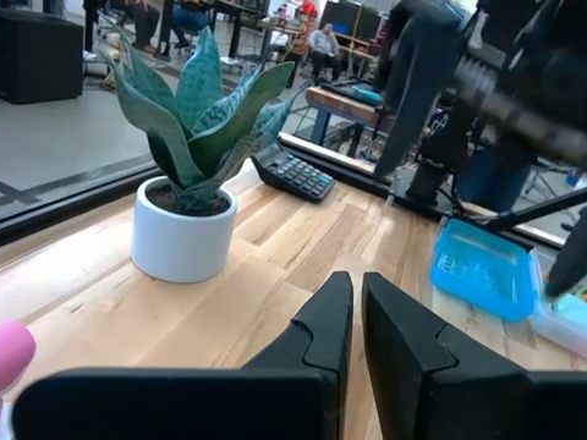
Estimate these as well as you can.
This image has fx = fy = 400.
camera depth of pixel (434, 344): 0.06 m
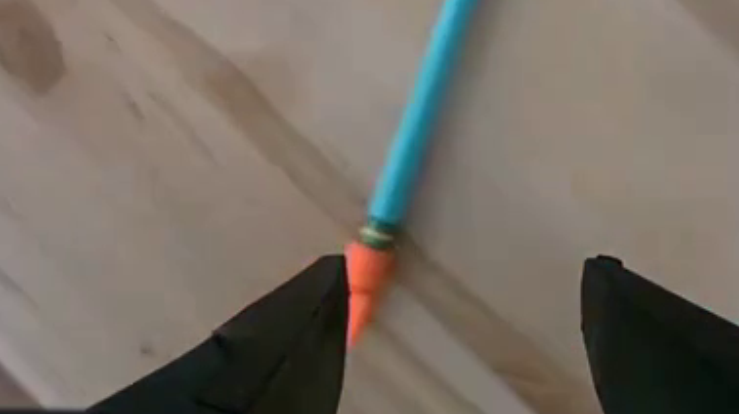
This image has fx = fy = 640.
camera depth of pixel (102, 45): 0.17 m
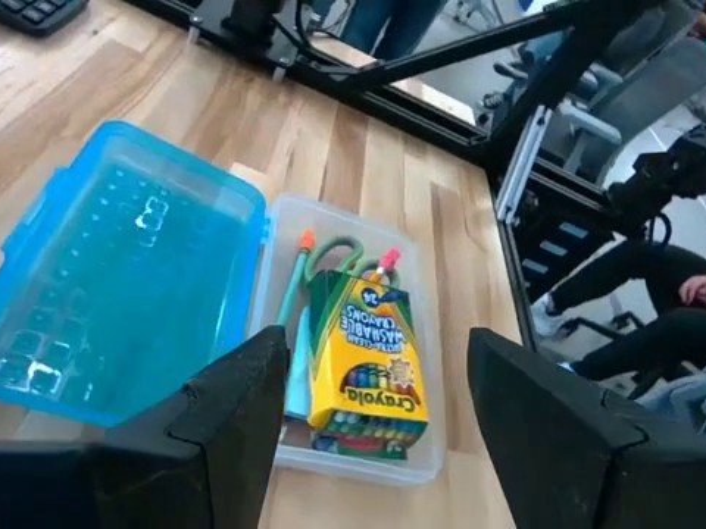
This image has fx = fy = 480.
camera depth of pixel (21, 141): 0.36 m
